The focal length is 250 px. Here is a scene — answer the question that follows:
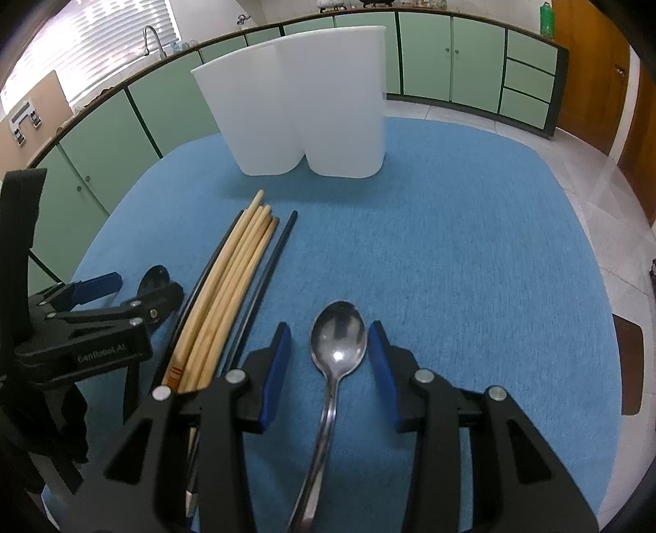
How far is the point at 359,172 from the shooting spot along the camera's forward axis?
195 mm

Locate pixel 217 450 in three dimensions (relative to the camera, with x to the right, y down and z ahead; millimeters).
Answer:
(-28, 46, 46)

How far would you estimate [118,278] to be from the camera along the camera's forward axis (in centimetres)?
17.3

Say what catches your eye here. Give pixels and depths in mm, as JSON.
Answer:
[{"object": "steel spoon", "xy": [338, 340], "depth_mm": 120}]

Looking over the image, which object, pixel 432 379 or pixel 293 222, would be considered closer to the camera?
pixel 432 379

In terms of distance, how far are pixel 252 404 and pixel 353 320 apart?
7.0 centimetres

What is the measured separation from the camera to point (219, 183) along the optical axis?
23.3cm

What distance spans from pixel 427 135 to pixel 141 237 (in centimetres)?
32.6

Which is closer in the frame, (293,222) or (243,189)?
(293,222)

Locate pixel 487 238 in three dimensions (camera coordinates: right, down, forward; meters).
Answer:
(0.108, -0.020, 0.147)

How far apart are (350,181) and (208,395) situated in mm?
181

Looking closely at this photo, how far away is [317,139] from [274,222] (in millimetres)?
74

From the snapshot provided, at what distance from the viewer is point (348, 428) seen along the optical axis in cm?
10.1

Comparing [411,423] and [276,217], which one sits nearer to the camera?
[411,423]

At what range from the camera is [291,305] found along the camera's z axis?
14.3 centimetres

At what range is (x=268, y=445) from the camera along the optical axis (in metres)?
0.10

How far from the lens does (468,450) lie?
82 millimetres

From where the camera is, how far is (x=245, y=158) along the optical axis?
0.697 ft
